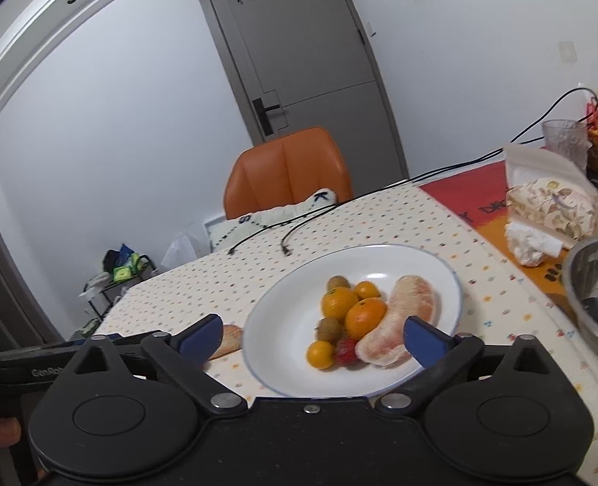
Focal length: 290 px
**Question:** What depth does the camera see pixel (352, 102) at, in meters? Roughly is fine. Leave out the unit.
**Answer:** 1.62

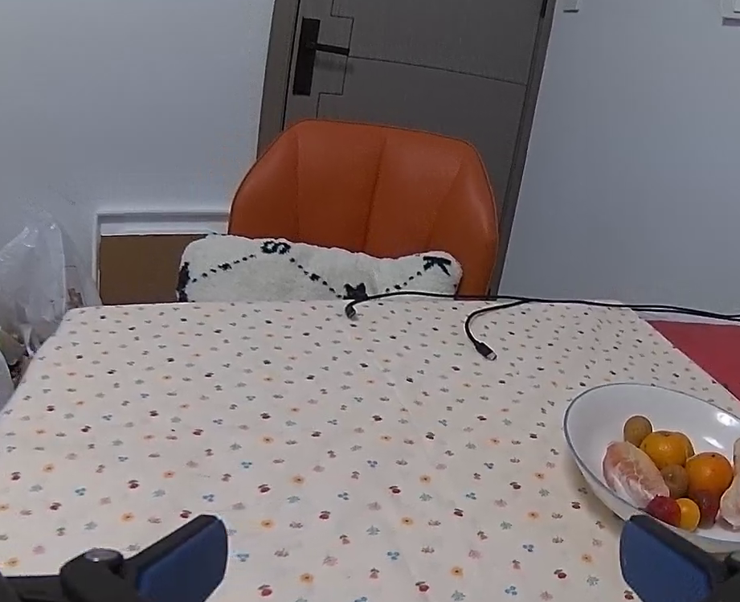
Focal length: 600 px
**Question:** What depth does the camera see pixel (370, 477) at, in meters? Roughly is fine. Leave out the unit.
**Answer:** 0.40

